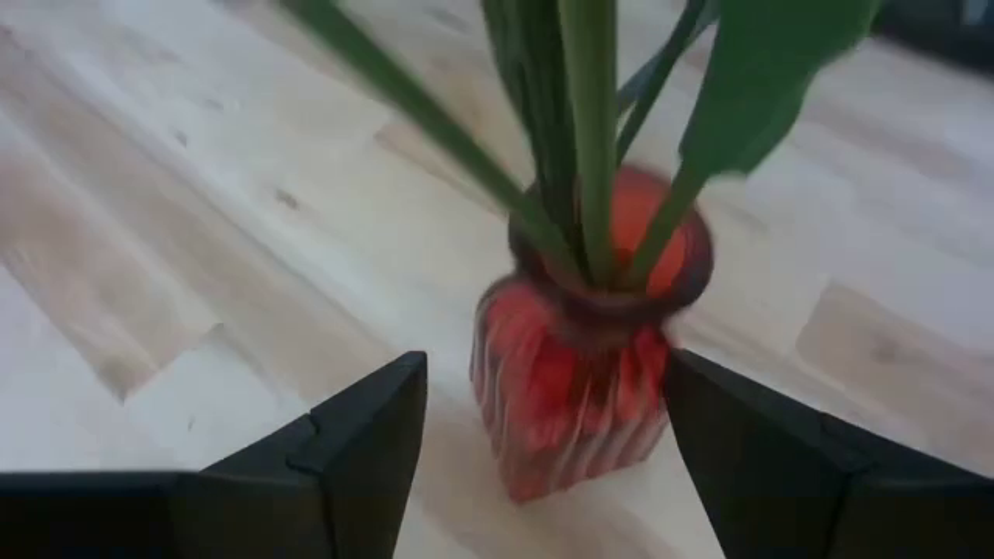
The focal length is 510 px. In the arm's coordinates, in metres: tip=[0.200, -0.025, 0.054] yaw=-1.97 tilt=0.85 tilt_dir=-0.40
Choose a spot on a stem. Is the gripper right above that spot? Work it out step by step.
Stem: pixel (688, 184)
Spot straight below the gripper: (543, 383)
Gap right in the image: about 0.019 m
Gap up in the image: about 0.014 m
Image right, in the arm's axes = (cos(yaw), sin(yaw)) = (cos(-1.97), sin(-1.97)) = (-0.389, -0.921)
Image up, in the arm's axes = (-sin(yaw), cos(yaw)) = (0.921, -0.389)
Move = gap right * image right + gap up * image up = 0.019 * (-0.389, -0.921) + 0.014 * (0.921, -0.389) = (0.006, -0.023) m
Goal = tip + move = (0.200, -0.025) + (0.006, -0.023) = (0.206, -0.048) m
Distance to move = sqrt(0.006^2 + (-0.023)^2) = 0.024 m
Lined up (within 0.02 m)? 0.024 >= 0.02, so no
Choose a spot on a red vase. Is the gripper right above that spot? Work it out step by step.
Red vase: pixel (570, 343)
Spot straight below the gripper: (543, 383)
Gap right in the image: about 0.006 m
Gap up in the image: about 0.007 m
Image right, in the arm's axes = (cos(yaw), sin(yaw)) = (cos(-1.97), sin(-1.97)) = (-0.389, -0.921)
Image up, in the arm's axes = (-sin(yaw), cos(yaw)) = (0.921, -0.389)
Move = gap right * image right + gap up * image up = 0.006 * (-0.389, -0.921) + 0.007 * (0.921, -0.389) = (0.004, -0.008) m
Goal = tip + move = (0.200, -0.025) + (0.004, -0.008) = (0.204, -0.033) m
Distance to move = sqrt(0.004^2 + (-0.008)^2) = 0.009 m
Lined up (within 0.02 m)? 0.009 < 0.02, so yes
